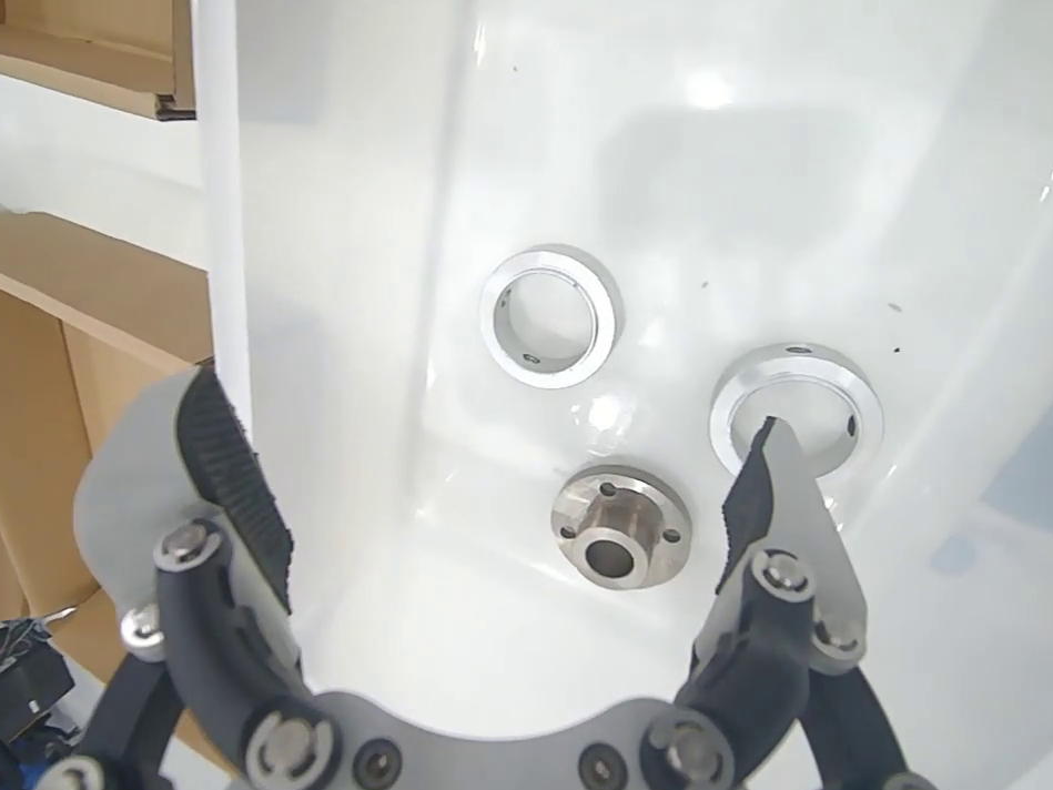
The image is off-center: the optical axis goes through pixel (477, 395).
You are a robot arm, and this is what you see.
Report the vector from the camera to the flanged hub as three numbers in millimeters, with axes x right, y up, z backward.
[47, -51, -192]
